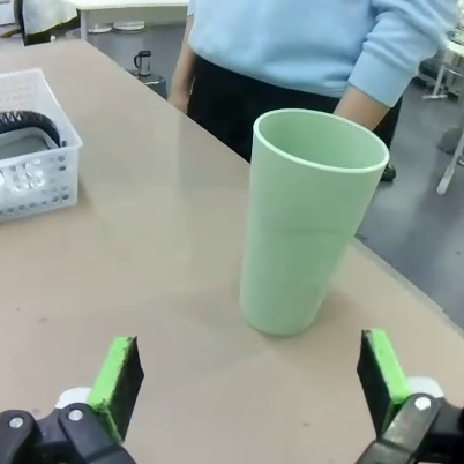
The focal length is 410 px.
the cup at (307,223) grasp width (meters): 0.074
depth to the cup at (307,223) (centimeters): 24.6
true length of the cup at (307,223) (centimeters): 16.5
